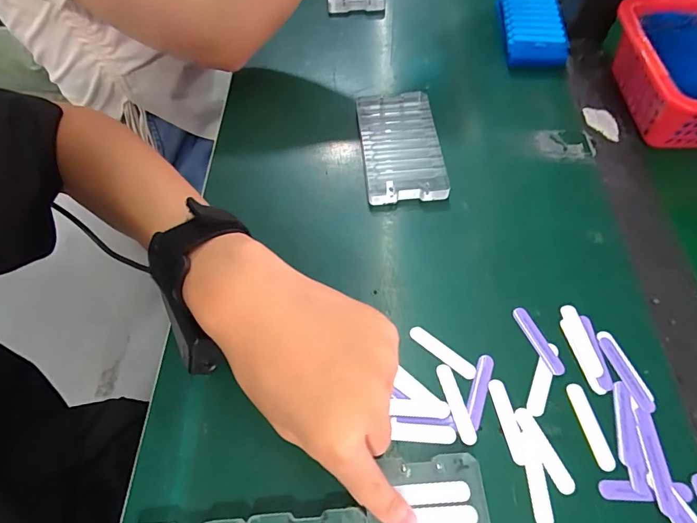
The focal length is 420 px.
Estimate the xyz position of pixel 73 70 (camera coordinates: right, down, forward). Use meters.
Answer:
(-0.324, -0.224, 0.488)

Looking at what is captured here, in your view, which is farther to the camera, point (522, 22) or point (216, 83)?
point (216, 83)

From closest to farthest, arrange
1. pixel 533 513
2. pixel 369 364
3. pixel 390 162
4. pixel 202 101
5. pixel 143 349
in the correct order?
pixel 369 364 < pixel 533 513 < pixel 390 162 < pixel 202 101 < pixel 143 349

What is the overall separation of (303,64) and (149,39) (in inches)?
6.04

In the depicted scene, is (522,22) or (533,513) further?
(522,22)

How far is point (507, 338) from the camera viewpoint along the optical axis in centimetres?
29.6

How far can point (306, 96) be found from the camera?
1.365 ft

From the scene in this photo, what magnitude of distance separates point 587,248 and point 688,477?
15.8cm

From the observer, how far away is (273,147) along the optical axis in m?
0.401

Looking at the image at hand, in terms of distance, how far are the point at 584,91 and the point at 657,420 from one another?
0.308 m

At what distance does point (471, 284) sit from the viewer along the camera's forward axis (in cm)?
31.9

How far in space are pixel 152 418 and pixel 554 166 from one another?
0.374 metres

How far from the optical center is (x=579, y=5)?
415 mm

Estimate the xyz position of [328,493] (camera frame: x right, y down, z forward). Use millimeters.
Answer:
(-12, 140, 252)

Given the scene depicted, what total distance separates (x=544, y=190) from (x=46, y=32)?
538mm

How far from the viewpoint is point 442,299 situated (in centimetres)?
31.4

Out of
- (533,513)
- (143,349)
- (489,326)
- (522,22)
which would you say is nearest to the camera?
(533,513)

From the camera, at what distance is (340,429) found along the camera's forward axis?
18.6 centimetres

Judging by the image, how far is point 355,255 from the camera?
1.097ft

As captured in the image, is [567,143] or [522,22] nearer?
[567,143]

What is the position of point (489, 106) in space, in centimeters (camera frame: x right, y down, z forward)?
(13.5, -14.8, 40.3)

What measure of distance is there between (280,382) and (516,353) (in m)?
0.176

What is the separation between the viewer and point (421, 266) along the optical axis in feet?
1.082
